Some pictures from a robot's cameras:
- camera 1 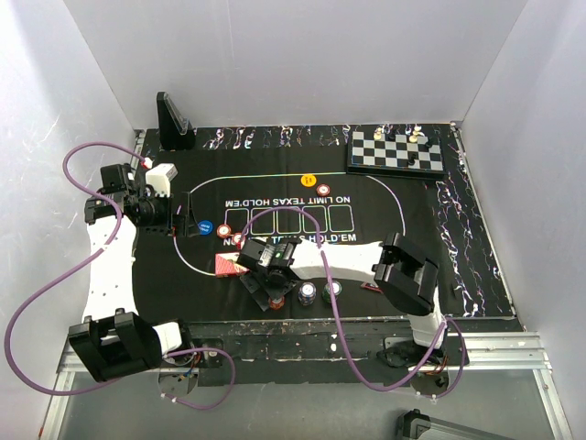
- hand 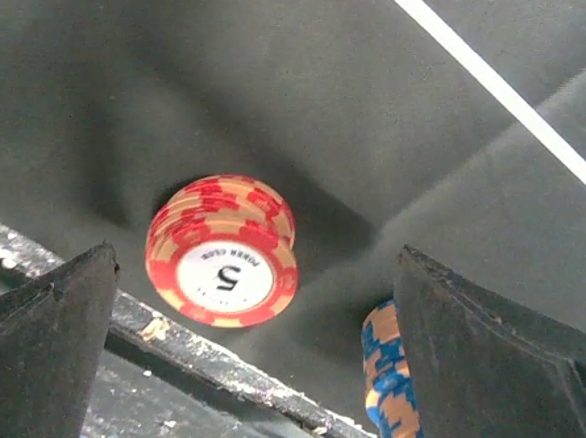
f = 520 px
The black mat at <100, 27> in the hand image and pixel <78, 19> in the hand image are 0.6cm apart.
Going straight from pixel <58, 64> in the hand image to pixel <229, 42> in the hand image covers 4.6cm.
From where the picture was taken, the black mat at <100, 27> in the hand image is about 12.3cm away.
